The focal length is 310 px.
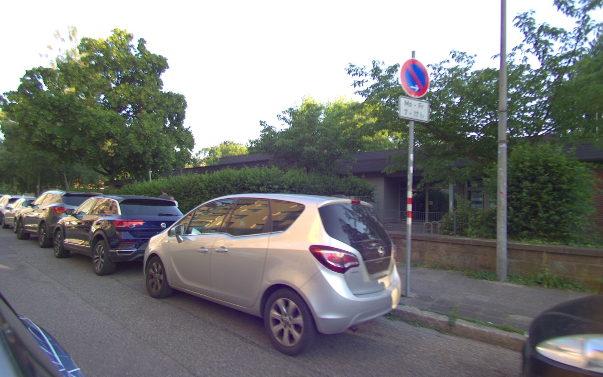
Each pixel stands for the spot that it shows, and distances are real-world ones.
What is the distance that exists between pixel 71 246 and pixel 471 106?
9.55 metres

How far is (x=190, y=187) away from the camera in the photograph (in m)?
13.9

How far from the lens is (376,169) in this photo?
59.3 feet

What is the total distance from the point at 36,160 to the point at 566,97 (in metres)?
36.8

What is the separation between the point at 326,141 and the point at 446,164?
505 centimetres

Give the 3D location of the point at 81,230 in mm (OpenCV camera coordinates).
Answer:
(-4489, 881, 6538)

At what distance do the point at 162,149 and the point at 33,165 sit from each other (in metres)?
17.9

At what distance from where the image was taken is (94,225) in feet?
20.7

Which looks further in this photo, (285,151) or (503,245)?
(285,151)

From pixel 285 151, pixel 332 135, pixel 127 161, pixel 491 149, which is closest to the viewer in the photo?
pixel 491 149

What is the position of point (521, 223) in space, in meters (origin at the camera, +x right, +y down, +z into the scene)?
(4.43, 0.69, 6.19)

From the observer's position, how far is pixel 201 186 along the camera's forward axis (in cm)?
1301

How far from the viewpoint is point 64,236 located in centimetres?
718

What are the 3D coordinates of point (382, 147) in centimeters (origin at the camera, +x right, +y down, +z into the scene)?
(400, -181, 1474)

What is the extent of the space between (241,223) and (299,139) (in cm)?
776

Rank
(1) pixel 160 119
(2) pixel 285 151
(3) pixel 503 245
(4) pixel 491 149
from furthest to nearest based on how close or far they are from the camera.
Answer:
(1) pixel 160 119, (2) pixel 285 151, (4) pixel 491 149, (3) pixel 503 245

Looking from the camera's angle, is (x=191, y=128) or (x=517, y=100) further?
(x=191, y=128)

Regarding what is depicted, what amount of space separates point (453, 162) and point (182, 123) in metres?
20.8

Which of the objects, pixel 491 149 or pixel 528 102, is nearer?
pixel 528 102

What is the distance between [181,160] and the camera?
2314 centimetres

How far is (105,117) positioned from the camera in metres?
17.8

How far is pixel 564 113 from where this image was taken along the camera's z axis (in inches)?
315

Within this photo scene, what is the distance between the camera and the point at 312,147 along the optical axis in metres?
12.5
